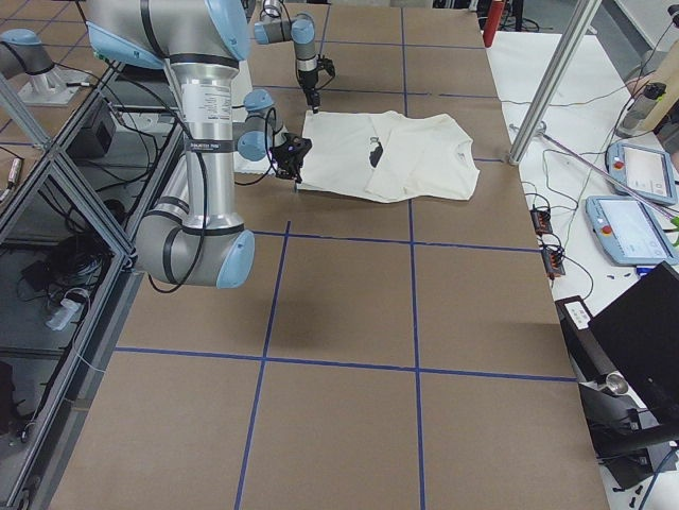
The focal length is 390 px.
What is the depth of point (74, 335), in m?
1.80
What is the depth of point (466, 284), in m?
1.16
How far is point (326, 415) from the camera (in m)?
0.94
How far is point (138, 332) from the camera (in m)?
1.06
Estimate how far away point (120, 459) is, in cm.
89.0
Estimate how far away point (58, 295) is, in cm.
190.9
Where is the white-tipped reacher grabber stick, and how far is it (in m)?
(542, 129), 1.696 m
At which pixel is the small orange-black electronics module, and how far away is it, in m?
(541, 220), 1.382 m
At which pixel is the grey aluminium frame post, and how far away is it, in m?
(581, 21), 1.027 m
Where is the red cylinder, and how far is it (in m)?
(495, 16), 1.988 m
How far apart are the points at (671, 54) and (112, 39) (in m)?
1.91
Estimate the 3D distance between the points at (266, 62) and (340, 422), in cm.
160.9
